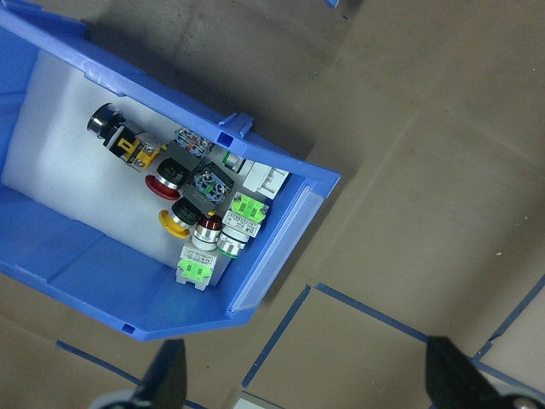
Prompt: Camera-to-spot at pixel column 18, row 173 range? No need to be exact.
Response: approximately 43cm

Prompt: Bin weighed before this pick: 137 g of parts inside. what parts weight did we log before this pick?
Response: The logged parts weight was 137 g.

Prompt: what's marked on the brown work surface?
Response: dark blue straight lines

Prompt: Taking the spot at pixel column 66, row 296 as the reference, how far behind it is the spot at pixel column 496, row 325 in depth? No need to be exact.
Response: approximately 14cm

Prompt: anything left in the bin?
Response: Yes, there's a cluster of small electrical-looking parts in it.

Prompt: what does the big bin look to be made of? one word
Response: plastic

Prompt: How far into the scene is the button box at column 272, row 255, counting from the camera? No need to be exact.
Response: approximately 40cm

